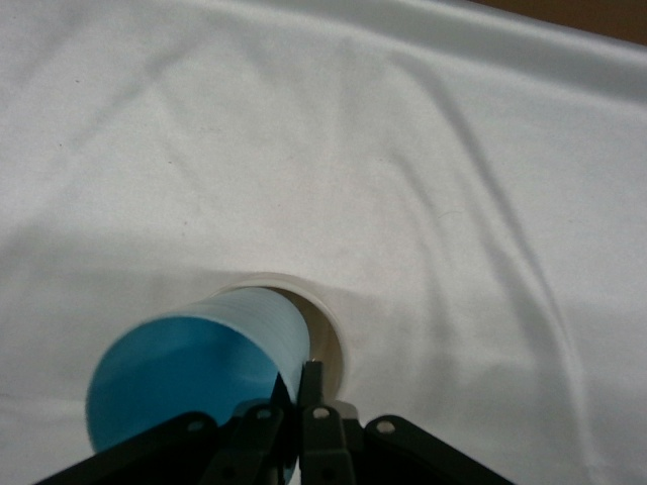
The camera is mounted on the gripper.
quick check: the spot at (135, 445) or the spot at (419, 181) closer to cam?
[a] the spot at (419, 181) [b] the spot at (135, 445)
b
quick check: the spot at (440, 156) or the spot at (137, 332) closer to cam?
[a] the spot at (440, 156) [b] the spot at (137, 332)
b
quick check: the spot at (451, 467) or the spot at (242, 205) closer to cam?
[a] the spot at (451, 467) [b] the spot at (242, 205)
a
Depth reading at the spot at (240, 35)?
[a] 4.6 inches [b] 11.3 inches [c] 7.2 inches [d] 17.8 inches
b
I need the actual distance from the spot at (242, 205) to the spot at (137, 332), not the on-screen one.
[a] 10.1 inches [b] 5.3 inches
b
